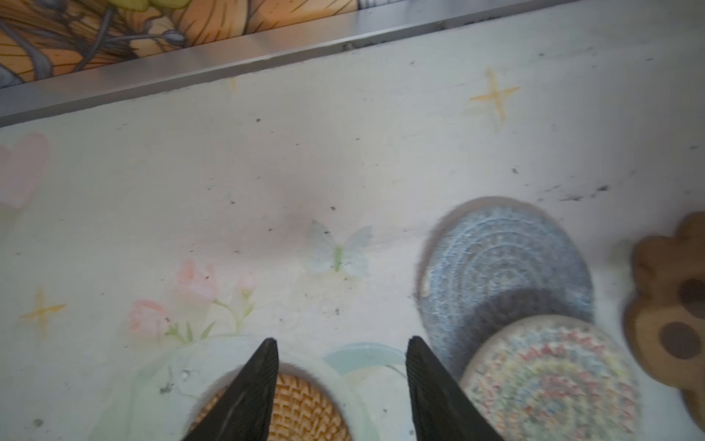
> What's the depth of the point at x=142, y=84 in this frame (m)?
Approx. 0.183m
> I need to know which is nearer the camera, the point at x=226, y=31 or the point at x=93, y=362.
The point at x=93, y=362
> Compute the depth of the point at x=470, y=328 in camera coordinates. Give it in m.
Approx. 0.151m
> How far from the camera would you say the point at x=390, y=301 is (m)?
Approx. 0.157m
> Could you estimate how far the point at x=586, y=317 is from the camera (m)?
Approx. 0.151m
